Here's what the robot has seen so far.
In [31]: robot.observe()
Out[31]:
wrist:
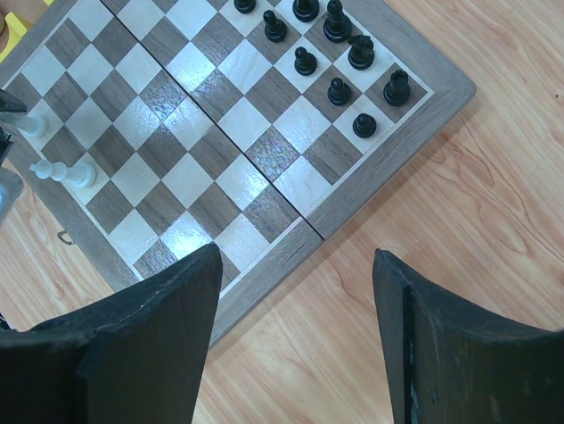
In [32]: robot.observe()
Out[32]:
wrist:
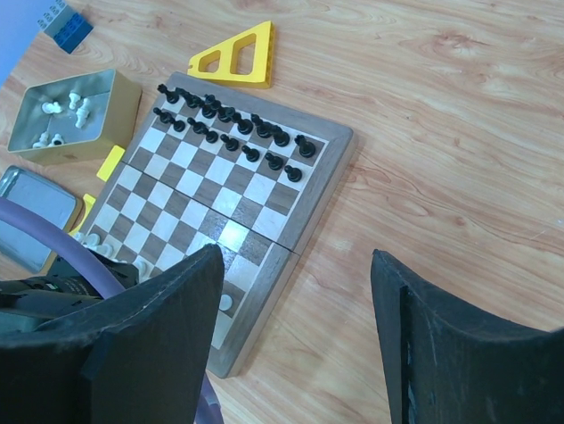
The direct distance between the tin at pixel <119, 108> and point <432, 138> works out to 42.3 centimeters.
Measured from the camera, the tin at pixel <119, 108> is 55.0 centimeters away.
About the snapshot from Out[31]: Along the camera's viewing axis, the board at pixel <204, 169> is 28.3 centimeters out.
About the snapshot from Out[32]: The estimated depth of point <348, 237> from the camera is 39.4 centimeters.
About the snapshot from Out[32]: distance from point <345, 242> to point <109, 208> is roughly 31.3 centimeters
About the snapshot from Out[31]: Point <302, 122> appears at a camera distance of 26.6 centimeters.
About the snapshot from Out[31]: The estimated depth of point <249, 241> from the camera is 27.2 centimeters.
